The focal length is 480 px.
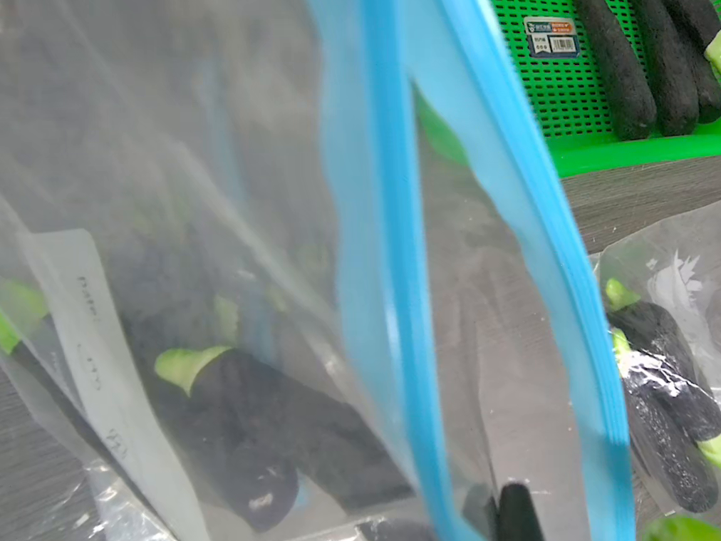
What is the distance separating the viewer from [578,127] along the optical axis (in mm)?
373

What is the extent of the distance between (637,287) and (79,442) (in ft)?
1.20

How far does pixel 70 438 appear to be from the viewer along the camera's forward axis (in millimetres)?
304

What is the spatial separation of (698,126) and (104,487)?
20.39 inches

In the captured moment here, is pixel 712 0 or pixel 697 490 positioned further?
pixel 712 0

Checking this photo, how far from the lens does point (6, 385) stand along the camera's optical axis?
30.1 cm

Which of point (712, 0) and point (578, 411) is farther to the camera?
point (712, 0)

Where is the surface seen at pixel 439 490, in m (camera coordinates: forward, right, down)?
(0.073, 0.012, 0.031)

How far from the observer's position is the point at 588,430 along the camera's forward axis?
0.09 metres

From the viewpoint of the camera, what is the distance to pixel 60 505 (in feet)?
0.99

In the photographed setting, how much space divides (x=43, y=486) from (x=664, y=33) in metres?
0.52

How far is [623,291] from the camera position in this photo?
0.34m

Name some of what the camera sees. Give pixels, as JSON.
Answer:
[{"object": "clear zip-top bag", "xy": [206, 146]}]

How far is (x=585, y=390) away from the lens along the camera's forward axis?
0.09 meters

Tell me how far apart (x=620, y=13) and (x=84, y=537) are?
1.715ft

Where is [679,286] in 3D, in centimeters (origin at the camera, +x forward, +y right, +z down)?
(35.1, 26.8, 1.4)

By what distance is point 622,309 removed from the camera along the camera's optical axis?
1.062 feet

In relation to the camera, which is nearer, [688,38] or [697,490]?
[697,490]
